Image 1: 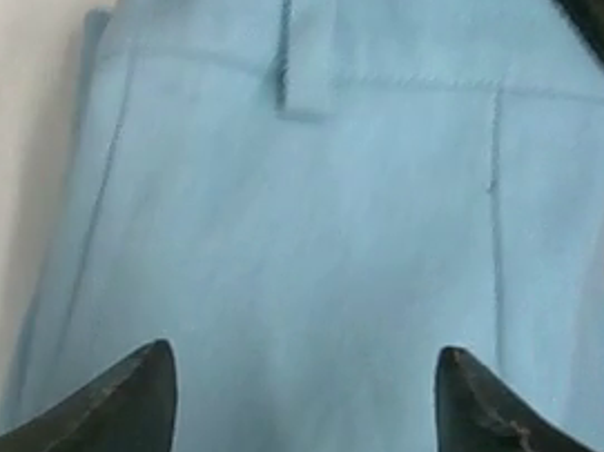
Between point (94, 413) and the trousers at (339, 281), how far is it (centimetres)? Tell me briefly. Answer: I'd say 12.1 cm.
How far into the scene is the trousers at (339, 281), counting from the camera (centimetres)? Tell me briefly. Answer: 22.4 cm, roughly.
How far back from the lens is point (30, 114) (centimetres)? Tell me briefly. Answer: Roughly 26.7 cm from the viewpoint.
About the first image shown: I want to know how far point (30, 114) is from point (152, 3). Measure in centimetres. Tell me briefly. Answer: Just about 6.7 cm.
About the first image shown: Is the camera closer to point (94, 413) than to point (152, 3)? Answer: yes
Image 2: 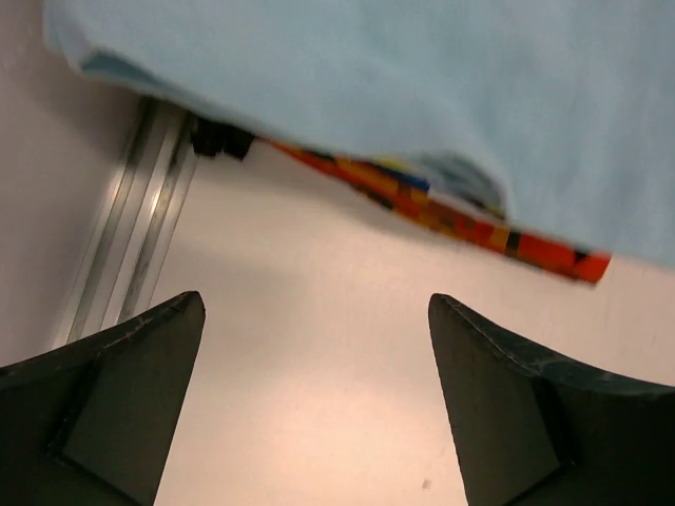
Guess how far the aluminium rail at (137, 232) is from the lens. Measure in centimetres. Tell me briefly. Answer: 29.6 cm or so.
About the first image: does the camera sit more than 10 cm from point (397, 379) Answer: yes
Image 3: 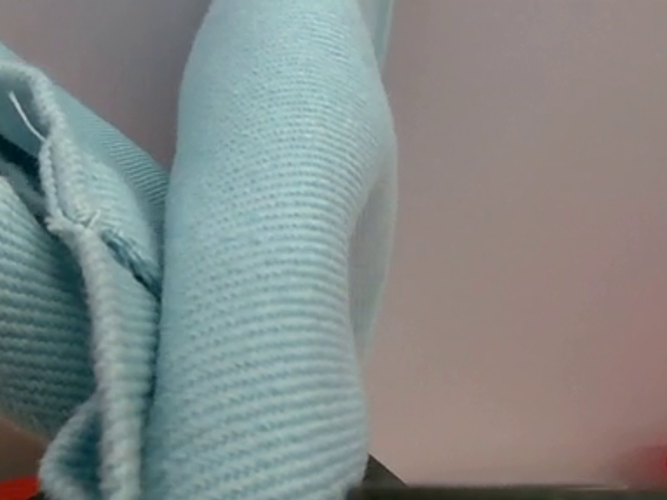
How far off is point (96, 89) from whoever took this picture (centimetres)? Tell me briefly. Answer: It's about 26.1 cm away.
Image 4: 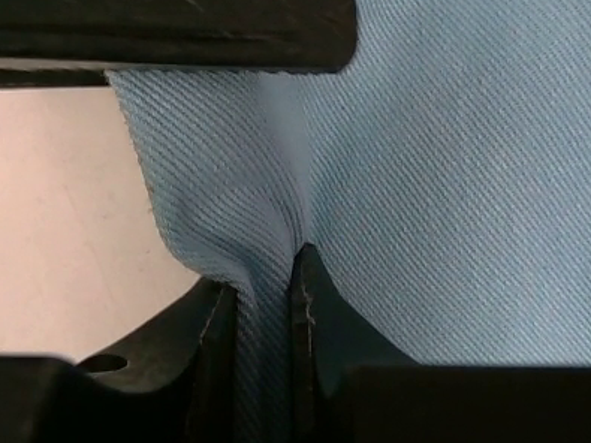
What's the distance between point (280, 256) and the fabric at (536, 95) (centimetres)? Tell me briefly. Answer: I get 8.3 cm.
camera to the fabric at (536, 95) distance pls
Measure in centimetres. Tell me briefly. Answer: Depth: 15.2 cm.
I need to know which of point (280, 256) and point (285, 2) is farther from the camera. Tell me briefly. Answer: Point (280, 256) is further.
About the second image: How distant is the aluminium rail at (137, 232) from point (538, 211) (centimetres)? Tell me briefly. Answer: They're about 25.8 cm apart.
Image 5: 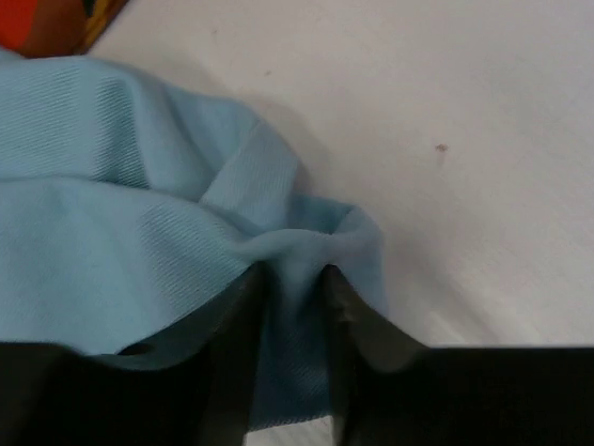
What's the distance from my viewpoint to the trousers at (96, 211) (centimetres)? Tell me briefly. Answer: I'd say 16.9 cm.
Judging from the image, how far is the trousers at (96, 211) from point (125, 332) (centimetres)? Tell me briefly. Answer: Around 4.9 cm, point to point.
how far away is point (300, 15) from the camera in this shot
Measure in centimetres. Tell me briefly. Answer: The depth is 20.2 cm.
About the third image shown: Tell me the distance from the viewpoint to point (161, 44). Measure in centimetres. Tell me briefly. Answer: Roughly 25.4 cm from the viewpoint.
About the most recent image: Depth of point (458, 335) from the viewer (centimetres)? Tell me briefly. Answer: Roughly 17.1 cm.
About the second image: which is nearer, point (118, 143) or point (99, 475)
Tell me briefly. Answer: Point (99, 475) is closest.
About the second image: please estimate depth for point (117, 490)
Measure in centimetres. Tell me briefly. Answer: It's roughly 9.3 cm from the lens.
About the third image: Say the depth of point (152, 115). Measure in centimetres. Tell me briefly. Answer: Estimated at 27.5 cm.
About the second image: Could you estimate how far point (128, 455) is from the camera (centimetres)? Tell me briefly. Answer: I'd say 9.7 cm.
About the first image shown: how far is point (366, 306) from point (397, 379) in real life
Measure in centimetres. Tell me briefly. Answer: About 2.0 cm.
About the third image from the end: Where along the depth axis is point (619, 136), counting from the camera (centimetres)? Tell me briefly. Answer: Approximately 32.2 cm.
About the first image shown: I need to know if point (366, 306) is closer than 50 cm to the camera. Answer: yes
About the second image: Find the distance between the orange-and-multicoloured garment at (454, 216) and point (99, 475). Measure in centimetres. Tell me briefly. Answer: My estimate is 28.0 cm.
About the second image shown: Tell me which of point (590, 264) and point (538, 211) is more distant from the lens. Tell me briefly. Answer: Point (590, 264) is deeper.
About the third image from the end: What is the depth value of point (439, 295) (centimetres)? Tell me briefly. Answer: It's 37.6 cm away.
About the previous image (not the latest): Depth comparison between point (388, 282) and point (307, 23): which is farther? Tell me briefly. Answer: The more distant is point (388, 282).
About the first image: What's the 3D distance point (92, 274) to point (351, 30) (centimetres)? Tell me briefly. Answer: Roughly 9.1 cm in a straight line.
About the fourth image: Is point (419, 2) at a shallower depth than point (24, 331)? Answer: yes
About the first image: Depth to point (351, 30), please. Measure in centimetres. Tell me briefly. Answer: 22.9 cm from the camera.
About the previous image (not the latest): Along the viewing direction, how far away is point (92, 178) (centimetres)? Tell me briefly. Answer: Looks like 21.1 cm.
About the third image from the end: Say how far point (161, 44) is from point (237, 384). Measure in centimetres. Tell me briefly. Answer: They're about 21.0 cm apart.
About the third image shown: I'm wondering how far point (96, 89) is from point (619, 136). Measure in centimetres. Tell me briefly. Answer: roughly 22.6 cm
